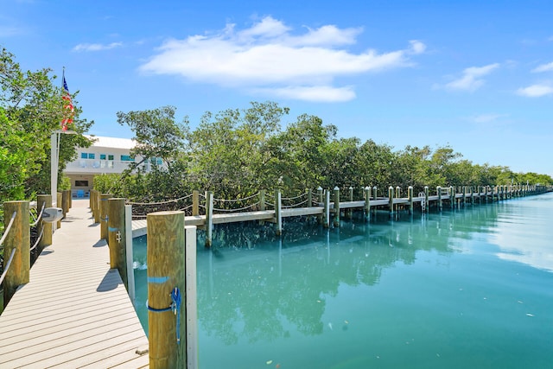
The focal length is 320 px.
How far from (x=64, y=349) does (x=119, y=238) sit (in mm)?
2796

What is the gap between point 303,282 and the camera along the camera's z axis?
336 inches

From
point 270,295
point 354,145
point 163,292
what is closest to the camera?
point 163,292

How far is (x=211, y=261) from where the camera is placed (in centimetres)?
1055

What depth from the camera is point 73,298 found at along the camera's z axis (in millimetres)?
4426

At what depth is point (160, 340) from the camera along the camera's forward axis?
267 cm

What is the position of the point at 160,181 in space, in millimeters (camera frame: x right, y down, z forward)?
(-5427, -161, 15016)

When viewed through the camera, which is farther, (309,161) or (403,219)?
(403,219)

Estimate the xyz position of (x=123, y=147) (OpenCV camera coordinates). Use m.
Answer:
(-14.48, -3.53, 30.53)

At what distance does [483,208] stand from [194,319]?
36.3 metres

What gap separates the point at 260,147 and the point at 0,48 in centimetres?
1057

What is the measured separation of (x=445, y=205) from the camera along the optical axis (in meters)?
33.8

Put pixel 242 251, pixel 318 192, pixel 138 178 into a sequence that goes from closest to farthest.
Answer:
pixel 242 251 < pixel 138 178 < pixel 318 192

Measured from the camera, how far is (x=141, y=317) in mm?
6195

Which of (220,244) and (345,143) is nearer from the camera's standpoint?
(220,244)

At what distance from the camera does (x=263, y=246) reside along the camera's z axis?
1277 centimetres

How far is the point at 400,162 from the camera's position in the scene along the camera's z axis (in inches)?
1086

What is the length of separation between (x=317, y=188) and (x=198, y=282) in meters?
11.4

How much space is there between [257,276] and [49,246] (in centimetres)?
511

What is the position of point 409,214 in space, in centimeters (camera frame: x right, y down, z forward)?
(1006, 229, 2439)

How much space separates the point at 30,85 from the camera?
10.1m

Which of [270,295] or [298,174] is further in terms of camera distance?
[298,174]

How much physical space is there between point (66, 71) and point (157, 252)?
40.8ft
